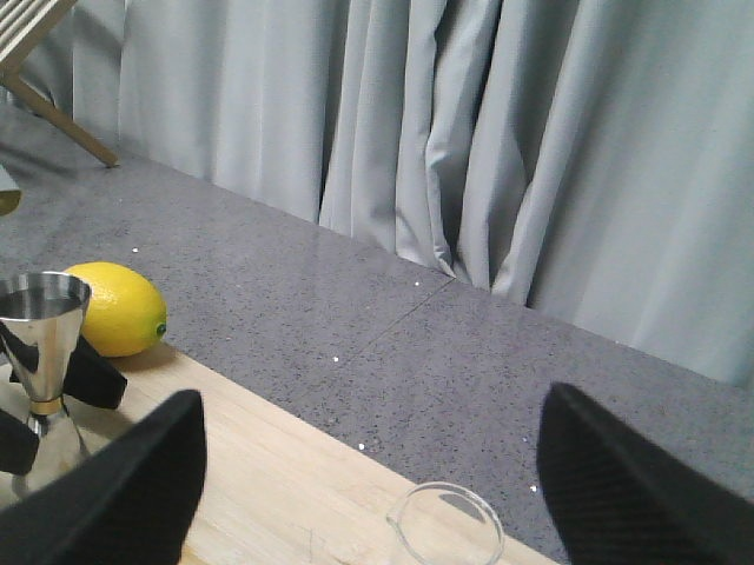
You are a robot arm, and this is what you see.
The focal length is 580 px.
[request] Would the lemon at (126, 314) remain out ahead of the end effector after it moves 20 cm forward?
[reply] yep
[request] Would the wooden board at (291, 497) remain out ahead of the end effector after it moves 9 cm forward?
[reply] yep
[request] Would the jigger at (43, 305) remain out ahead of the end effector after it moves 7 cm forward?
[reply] yep
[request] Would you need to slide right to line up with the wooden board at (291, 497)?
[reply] nope
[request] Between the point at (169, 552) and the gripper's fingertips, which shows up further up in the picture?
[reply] the gripper's fingertips
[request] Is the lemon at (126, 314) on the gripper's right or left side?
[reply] left
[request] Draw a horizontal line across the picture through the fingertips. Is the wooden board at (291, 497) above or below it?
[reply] below
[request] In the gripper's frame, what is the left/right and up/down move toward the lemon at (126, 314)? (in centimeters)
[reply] left: 16.6; down: 9.3
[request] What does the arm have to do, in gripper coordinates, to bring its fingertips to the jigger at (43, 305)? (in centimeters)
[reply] left: 16.4; down: 4.6; forward: 16.6
